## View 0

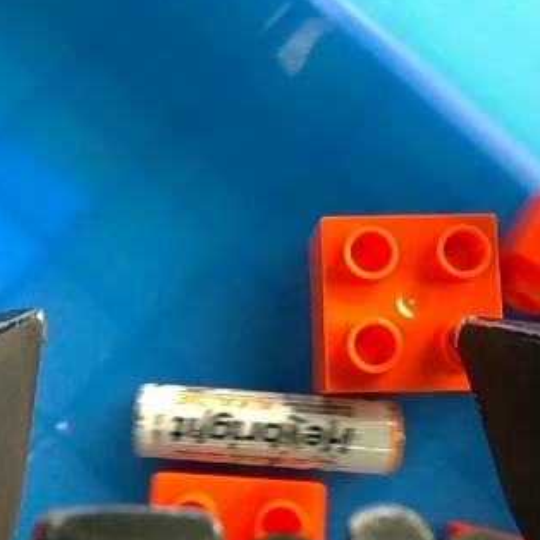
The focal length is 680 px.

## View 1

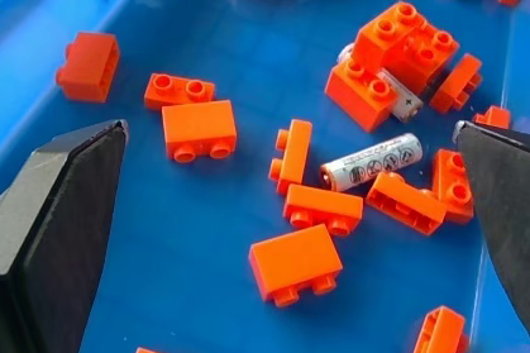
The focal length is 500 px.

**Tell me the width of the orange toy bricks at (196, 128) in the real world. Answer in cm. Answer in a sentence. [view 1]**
In reality, the orange toy bricks at (196, 128) is 2.9cm wide.

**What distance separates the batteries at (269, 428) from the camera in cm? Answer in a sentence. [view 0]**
The camera sees the batteries at (269, 428) at a depth of 11.8cm.

